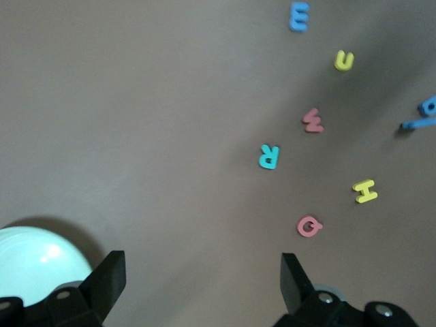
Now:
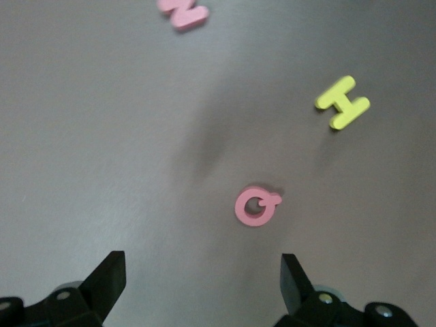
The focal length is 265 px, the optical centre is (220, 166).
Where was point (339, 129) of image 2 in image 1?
[360, 203]
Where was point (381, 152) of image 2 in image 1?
[375, 220]
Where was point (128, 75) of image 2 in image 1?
[274, 141]
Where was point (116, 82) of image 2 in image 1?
[267, 143]
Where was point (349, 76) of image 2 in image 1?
[372, 180]
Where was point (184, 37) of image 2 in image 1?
[307, 135]
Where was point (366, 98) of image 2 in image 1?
[376, 193]
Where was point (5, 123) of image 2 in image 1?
[204, 141]
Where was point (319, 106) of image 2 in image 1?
[355, 189]
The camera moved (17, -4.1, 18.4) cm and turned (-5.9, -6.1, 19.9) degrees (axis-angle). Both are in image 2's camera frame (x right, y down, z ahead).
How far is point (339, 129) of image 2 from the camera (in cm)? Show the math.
In image 1: (360, 203)
Lens distortion: small
With the camera's turn undone = (360, 203) rotated by (5.9, 6.1, -19.9) degrees = (398, 119)
Disparity in x = 398 - 339 = 59 px
Pixels from centre = 398 - 220 = 178 px
Depth = (focal length · move right - pixels from centre · move ahead) / disparity = (265 · 17 - 178 · 18.4) / 59 = (4505 - 3275.2) / 59 = 1229.8 / 59 = 20.8 cm
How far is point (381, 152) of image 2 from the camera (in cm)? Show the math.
In image 1: (375, 220)
Lens distortion: small
With the camera's turn undone = (375, 220) rotated by (5.9, 6.1, -19.9) degrees = (419, 131)
Disparity in x = 419 - 381 = 38 px
Pixels from centre = 419 - 220 = 199 px
Depth = (focal length · move right - pixels from centre · move ahead) / disparity = (265 · 17 - 199 · 18.4) / 38 = (4505 - 3661.6) / 38 = 843.4 / 38 = 22.2 cm
